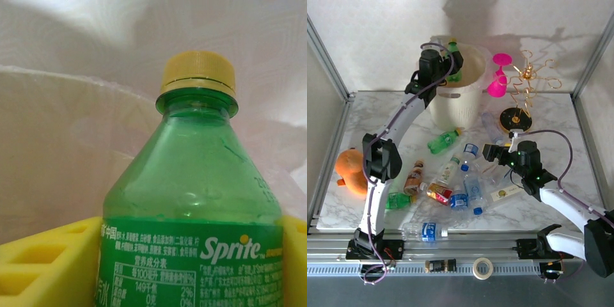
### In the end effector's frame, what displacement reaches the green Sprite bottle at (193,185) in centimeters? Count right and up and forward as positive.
[0.1, 2.8, -1.0]

